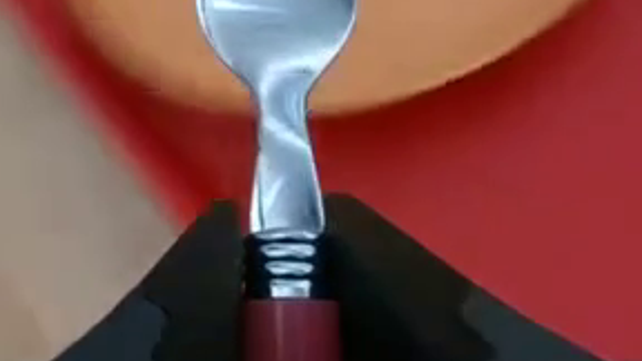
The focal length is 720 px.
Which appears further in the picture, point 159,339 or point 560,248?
point 560,248

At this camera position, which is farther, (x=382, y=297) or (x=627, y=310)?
(x=627, y=310)

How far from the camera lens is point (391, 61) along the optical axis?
27.9 centimetres

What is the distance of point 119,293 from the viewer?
29.6 centimetres

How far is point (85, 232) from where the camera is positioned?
1.003 feet

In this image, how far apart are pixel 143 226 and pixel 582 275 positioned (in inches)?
6.59

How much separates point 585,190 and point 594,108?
0.106ft

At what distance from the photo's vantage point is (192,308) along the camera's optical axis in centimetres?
7.0

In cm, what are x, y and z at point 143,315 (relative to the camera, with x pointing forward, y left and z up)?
(6.8, 1.7, -1.3)

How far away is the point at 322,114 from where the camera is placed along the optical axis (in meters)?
0.281

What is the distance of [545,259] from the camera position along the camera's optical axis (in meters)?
0.276

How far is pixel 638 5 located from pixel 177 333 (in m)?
0.280

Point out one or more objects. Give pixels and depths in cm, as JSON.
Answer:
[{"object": "fork", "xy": [277, 16], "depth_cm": 11.4}]

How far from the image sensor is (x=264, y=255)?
9.2 cm

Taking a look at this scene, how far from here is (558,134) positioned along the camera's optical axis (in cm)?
28.8

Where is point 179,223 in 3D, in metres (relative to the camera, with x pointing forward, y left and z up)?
(0.301, 0.060, -0.018)

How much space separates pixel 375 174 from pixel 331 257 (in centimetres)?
20.4

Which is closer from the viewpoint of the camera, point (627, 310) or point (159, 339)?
point (159, 339)
